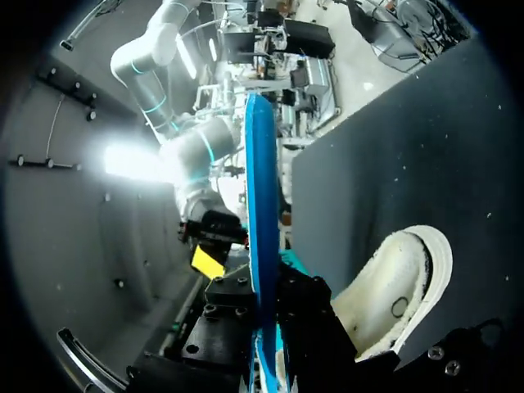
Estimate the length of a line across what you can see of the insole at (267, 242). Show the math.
Physical span ≈ 1.3 cm
Edges: (250, 243), (278, 242)
Span in the image = √((278 - 250)² + (243 - 242)²) = 28 px
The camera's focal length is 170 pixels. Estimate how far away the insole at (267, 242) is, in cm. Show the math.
Depth = focal length · physical span / span in the image = 170 · 1.3 / 28 = 7.9 cm
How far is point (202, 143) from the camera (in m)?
0.314
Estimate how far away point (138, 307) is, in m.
2.322
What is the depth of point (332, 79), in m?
1.467
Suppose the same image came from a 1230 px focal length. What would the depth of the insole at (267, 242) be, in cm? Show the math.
Depth = focal length · physical span / span in the image = 1230 · 1.3 / 28 = 57.1 cm
